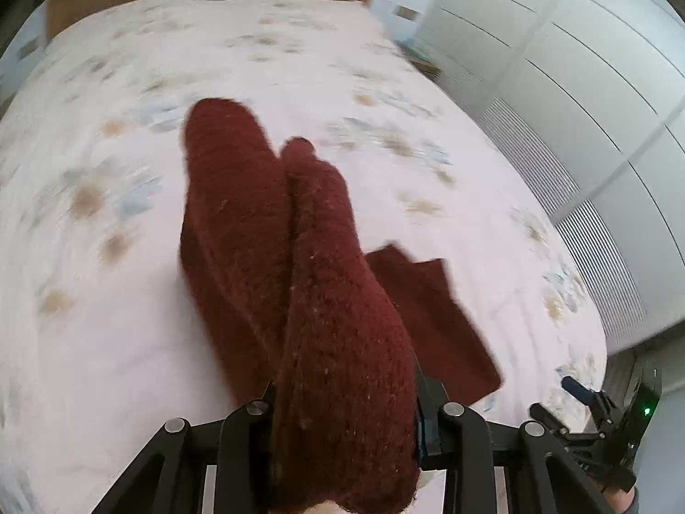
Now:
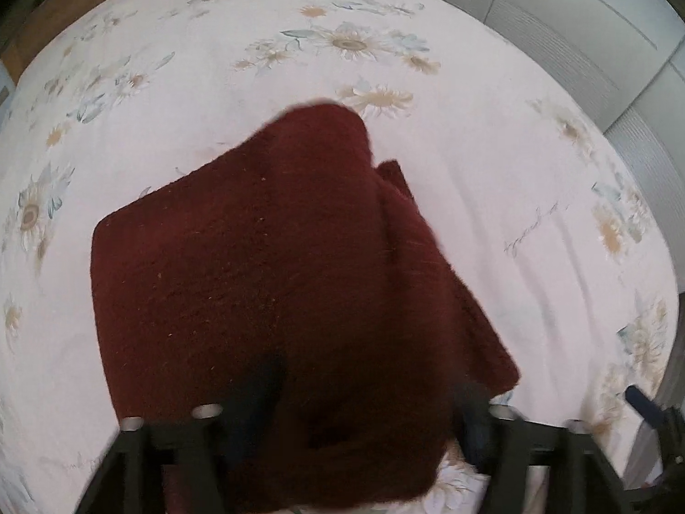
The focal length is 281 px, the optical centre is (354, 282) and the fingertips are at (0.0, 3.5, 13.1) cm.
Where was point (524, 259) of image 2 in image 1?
[499, 322]
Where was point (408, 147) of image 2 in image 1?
[440, 247]
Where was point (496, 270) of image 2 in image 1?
[484, 326]
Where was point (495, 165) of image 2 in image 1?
[485, 262]
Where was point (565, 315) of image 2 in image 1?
[522, 356]
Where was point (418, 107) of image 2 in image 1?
[445, 217]
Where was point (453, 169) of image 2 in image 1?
[463, 264]
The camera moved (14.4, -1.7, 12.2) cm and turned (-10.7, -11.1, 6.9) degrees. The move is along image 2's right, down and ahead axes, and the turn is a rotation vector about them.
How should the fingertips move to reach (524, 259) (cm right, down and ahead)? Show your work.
Match in image 1: (499, 322)
Lens distortion: too large to triangulate
Estimated depth ≈ 22.1 cm
Right of the camera ≈ 15.4 cm
Down from the camera ≈ -2.0 cm
Offset = (right, down, depth) − fingertips = (15.4, -2.0, 22.1) − (0.0, 3.5, 13.1) = (15.4, -5.5, 9.0) cm
Would the fingertips close on that exact spot? no
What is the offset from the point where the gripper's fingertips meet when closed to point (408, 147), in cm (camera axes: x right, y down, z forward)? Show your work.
Match in image 1: (440, 247)
Lens distortion: significant, but it mostly cancels in the depth
With the camera's turn undone = (440, 247) rotated by (10.7, 11.1, -6.9) degrees = (501, 171)
Shift in x = 501 − 408 = 93 px
Pixels from centre = 501 − 354 = 147 px
Depth = (focal length × move right − pixels from centre × move ahead) / shift = (281 × 14.4 − 147 × 12.2) / 93 = (4046.4 − 1793.4) / 93 = 2253 / 93 = 24.2 cm
Right of the camera ≈ 5.2 cm
Down from the camera ≈ -12.8 cm
Offset = (right, down, depth) − fingertips = (5.2, -12.8, 24.2) − (0.0, 3.5, 13.1) = (5.2, -16.3, 11.1) cm
Would the fingertips close on that exact spot? no
